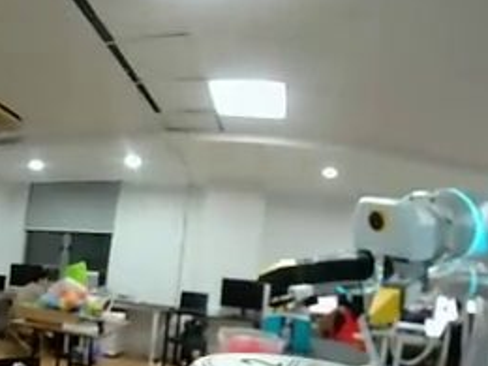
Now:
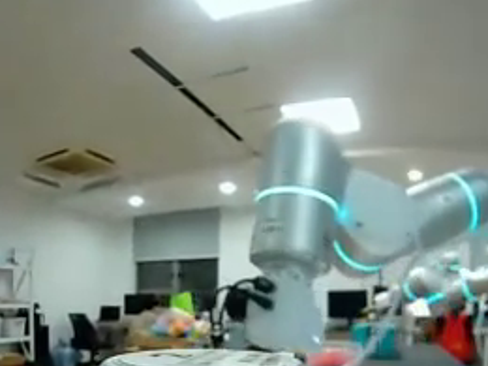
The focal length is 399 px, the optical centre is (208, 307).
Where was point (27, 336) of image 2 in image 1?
out of view
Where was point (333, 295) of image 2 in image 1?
[227, 282]
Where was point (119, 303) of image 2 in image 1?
[5, 272]
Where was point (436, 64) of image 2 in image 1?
[384, 65]
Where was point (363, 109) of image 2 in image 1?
[294, 99]
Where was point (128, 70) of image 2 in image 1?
[61, 17]
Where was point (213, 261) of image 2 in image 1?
[105, 237]
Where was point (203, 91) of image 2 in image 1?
[133, 51]
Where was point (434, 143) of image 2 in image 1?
[358, 144]
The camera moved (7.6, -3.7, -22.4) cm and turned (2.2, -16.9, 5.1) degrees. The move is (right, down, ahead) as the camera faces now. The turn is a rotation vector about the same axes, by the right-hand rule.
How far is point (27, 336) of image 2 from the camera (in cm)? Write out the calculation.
Match in image 1: out of view, so can't triangulate
Estimated depth ≈ 470.7 cm
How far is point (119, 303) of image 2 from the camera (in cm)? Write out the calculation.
Match in image 1: (5, 272)
Lens distortion: too large to triangulate
Estimated depth ≈ 609.9 cm
